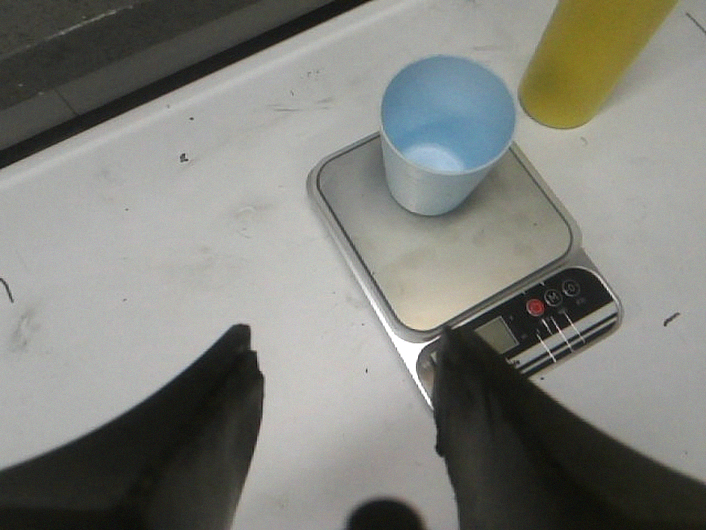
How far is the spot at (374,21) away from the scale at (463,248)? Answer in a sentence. Measured point to point, the spot at (374,21) and the scale at (463,248) are 231 millimeters apart.
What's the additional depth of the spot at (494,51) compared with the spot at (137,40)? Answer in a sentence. From the viewpoint, the spot at (494,51) is farther than the spot at (137,40) by approximately 82 millimeters.
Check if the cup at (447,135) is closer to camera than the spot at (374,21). Yes
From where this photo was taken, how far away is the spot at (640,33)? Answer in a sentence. In this image, the depth of the spot at (640,33) is roughly 336 millimeters.
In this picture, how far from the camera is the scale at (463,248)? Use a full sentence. The camera's distance to the scale at (463,248) comes out to 356 millimeters.
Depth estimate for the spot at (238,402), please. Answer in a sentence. The spot at (238,402) has a depth from the camera of 104 millimeters.
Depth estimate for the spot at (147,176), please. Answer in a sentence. The distance from the camera to the spot at (147,176) is 416 millimeters.
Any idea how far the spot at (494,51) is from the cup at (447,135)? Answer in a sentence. In the real scene, the spot at (494,51) and the cup at (447,135) are separated by 143 millimeters, point to point.
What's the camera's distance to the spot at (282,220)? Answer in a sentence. Relative to the camera, the spot at (282,220) sits at a depth of 403 millimeters.
